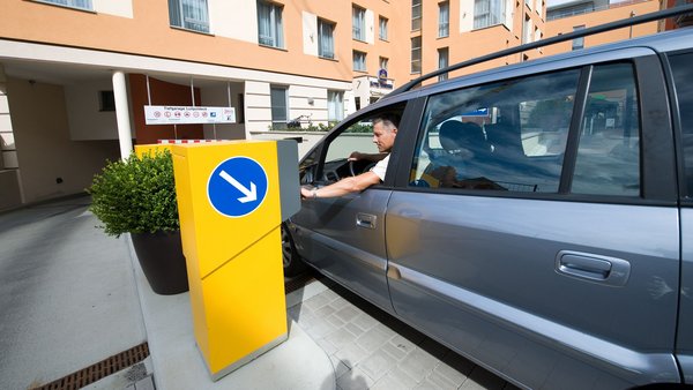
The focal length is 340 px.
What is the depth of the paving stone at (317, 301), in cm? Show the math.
Opposite edges: (303, 308), (329, 295)
Actual size ≈ 26.0 cm
Apparent size = √((329 − 303)² + (308 − 295)²) = 29 px
Distance from the camera = focal length × actual size ÷ apparent size = 340 × 26.0 ÷ 29 = 304.8 cm
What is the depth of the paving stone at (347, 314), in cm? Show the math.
Opposite edges: (333, 314), (358, 314)
Actual size ≈ 21.3 cm
Apparent size = 358 − 333 = 25 px
Distance from the camera = focal length × actual size ÷ apparent size = 340 × 21.3 ÷ 25 = 289.7 cm
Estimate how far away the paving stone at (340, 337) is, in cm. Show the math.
Opposite edges: (324, 337), (355, 337)
Actual size ≈ 23.5 cm
Apparent size = 355 − 324 = 31 px
Distance from the camera = focal length × actual size ÷ apparent size = 340 × 23.5 ÷ 31 = 257.7 cm
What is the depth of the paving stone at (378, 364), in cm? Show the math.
Opposite edges: (356, 366), (395, 366)
Actual size ≈ 26.0 cm
Apparent size = 395 − 356 = 39 px
Distance from the camera = focal length × actual size ÷ apparent size = 340 × 26.0 ÷ 39 = 226.7 cm
